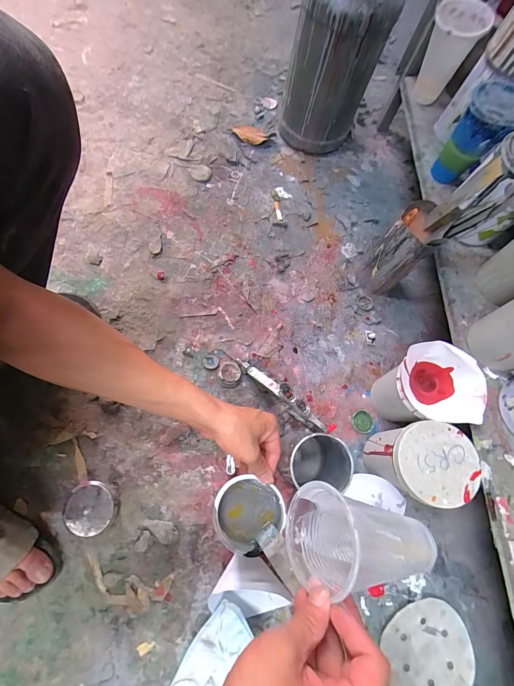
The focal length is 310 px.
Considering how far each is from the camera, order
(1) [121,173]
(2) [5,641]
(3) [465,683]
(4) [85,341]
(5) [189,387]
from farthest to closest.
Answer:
1. (1) [121,173]
2. (3) [465,683]
3. (2) [5,641]
4. (5) [189,387]
5. (4) [85,341]

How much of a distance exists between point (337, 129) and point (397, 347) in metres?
0.49

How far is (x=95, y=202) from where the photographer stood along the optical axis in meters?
0.66

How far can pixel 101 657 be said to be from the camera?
408 millimetres

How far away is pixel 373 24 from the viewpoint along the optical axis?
55.8cm

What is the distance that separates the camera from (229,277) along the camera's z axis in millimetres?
638

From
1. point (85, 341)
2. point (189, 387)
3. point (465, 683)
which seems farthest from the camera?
point (465, 683)

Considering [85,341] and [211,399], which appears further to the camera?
[211,399]

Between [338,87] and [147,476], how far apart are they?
81.4cm

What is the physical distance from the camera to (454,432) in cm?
45.5

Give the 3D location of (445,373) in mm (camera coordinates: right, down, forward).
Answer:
(295, 53, 520)

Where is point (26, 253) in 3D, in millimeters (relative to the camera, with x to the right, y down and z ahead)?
(-238, -90, 305)

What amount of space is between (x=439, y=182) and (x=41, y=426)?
0.84 meters

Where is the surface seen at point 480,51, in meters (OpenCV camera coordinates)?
(0.385, -0.505, 0.605)

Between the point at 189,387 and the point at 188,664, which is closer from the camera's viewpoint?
the point at 189,387

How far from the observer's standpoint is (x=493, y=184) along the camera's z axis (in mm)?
494

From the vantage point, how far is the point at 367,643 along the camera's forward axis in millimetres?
213

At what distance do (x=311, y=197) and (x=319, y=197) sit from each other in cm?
1.6

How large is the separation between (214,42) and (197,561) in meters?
1.21

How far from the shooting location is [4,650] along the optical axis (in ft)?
1.29

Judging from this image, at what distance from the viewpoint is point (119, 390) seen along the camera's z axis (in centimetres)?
32.6

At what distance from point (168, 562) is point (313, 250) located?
63.4cm

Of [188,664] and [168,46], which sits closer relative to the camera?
[188,664]
